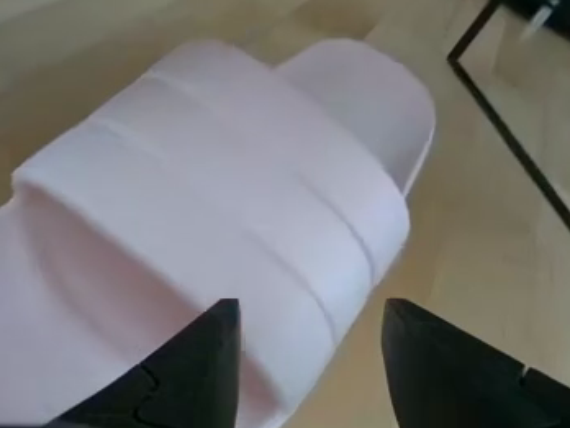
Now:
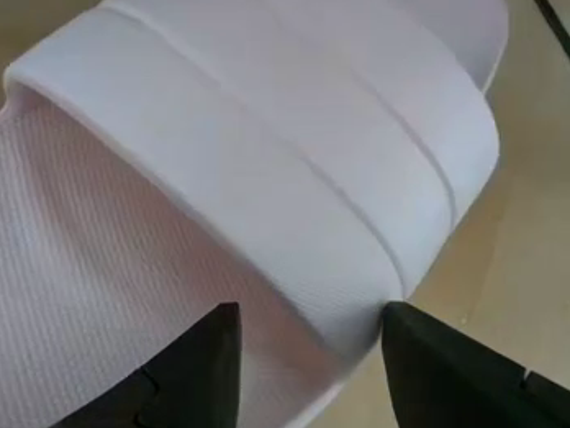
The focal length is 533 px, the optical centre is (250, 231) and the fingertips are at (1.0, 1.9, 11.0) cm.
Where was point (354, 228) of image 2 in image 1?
[294, 290]
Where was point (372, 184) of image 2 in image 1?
[308, 253]
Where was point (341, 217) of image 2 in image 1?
[283, 281]
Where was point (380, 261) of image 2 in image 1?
[317, 316]
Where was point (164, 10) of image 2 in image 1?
[139, 123]
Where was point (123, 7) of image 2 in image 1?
[108, 122]
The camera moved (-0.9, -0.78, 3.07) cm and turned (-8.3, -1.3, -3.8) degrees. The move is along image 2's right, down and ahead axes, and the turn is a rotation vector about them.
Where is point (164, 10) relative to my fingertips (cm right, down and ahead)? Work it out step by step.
Same point in image 1: (139, 123)
Lens distortion: small, but the parallax is too slight for a reliable depth
Depth ≈ 10.2 cm
Right of the camera = (x − centre x) × depth / focal length = (164 − 250) × 10.2 / 533 = -1.6 cm
Down from the camera = (y − centre y) × depth / focal length = (10 − 231) × 10.2 / 533 = -4.2 cm
Offset = (right, down, depth) − fingertips = (-1.6, -4.2, 10.2) − (1.0, 1.9, 11.0) = (-2.6, -6.1, -0.8) cm
Would closing now pinch that exact spot? no
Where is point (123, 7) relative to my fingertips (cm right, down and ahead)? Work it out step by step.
Same point in image 1: (108, 122)
Lens distortion: small, but the parallax is too slight for a reliable depth
Depth ≈ 10.3 cm
Right of the camera = (x − centre x) × depth / focal length = (123 − 250) × 10.3 / 533 = -2.5 cm
Down from the camera = (y − centre y) × depth / focal length = (7 − 231) × 10.3 / 533 = -4.3 cm
Offset = (right, down, depth) − fingertips = (-2.5, -4.3, 10.3) − (1.0, 1.9, 11.0) = (-3.5, -6.2, -0.7) cm
Would closing now pinch that exact spot? no
